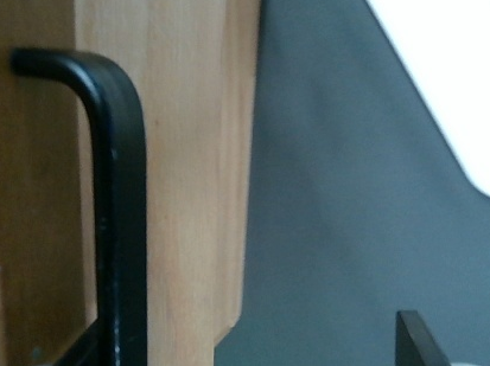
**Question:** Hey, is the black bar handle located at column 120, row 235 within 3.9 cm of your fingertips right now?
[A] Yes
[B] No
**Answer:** B

